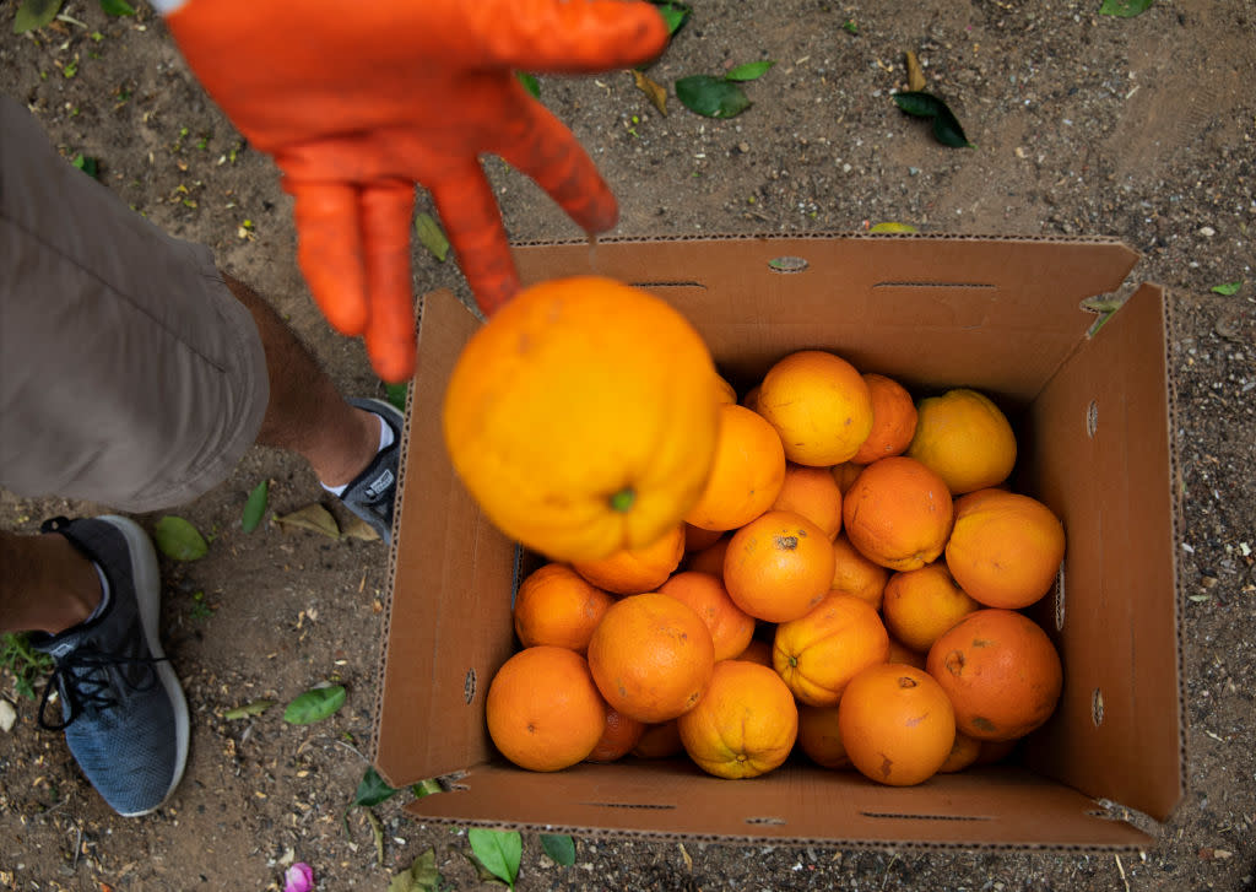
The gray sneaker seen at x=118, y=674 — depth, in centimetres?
97.2 cm, roughly.
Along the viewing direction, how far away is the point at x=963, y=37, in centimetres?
Looks like 106.5 cm.
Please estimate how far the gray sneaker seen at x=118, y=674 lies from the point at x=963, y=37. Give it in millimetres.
About 960 mm apart.
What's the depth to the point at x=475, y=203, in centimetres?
Its depth is about 56.9 cm.
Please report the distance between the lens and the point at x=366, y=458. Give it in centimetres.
Roughly 92.2 cm.
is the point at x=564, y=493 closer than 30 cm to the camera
no
